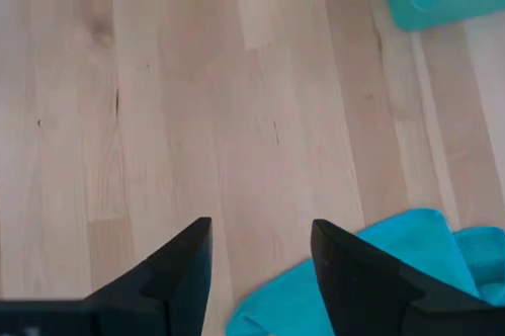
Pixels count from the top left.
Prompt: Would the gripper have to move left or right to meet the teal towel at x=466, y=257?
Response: right

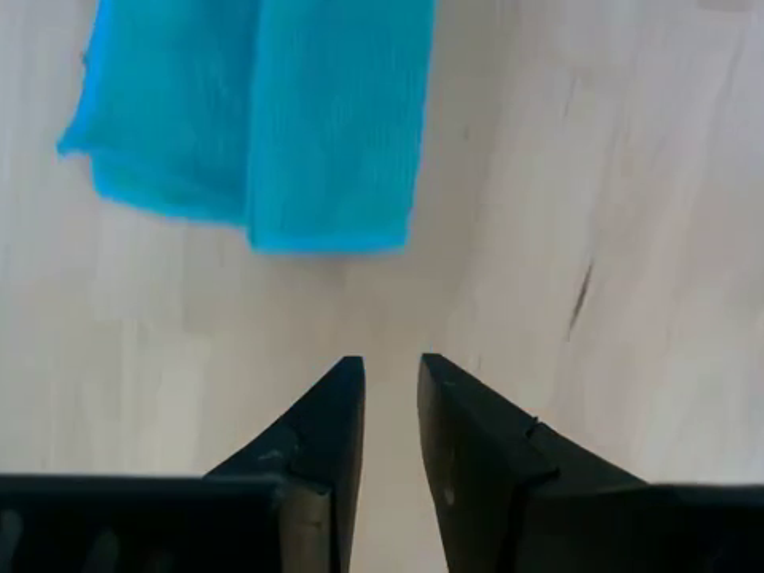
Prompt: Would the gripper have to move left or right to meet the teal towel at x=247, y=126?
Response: left

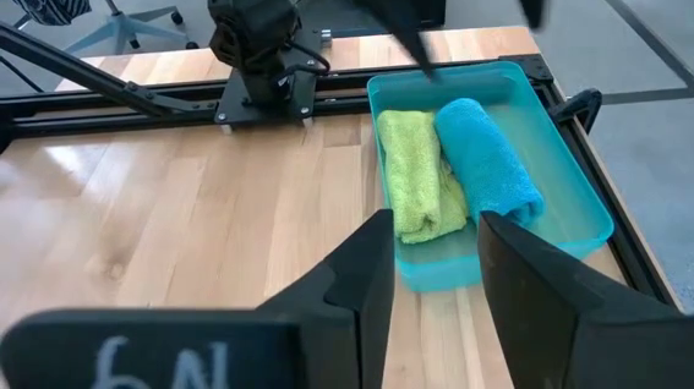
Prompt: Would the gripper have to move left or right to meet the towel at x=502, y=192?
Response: right

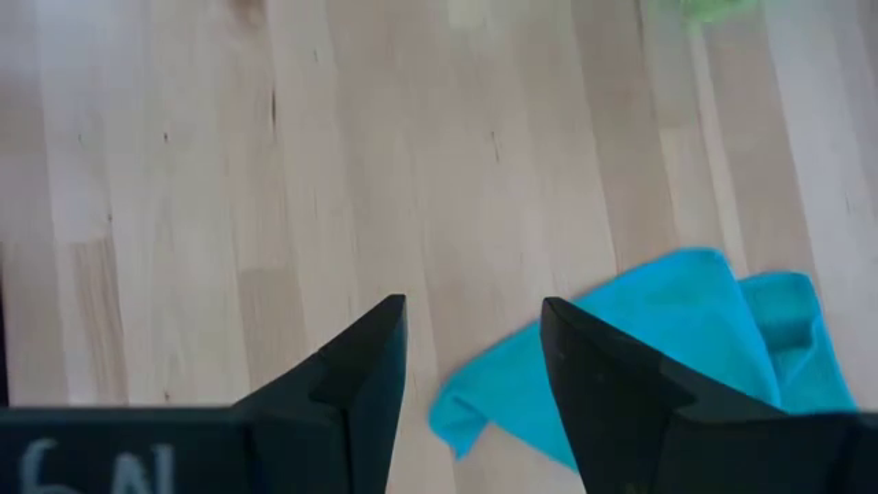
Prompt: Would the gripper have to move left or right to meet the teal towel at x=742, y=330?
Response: right

